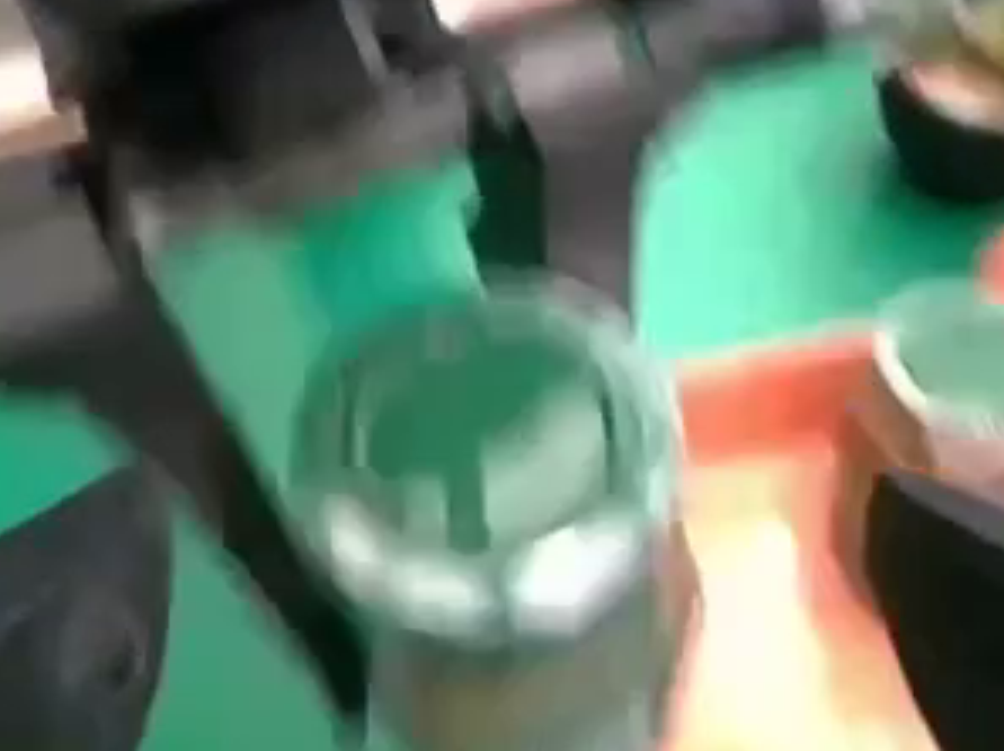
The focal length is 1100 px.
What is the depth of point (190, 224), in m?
0.165
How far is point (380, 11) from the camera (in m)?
0.156
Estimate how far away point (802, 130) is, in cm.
49.3
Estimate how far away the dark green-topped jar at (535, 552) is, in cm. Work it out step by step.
True size ~ 3.9 cm
Edge pixels: (370, 629), (674, 489)
Size in pixels = sqrt((674 - 370)**2 + (629 - 489)**2) = 335 px
Distance = focal length * true size / size in pixels = 1100 * 3.9 / 335 = 12.8 cm
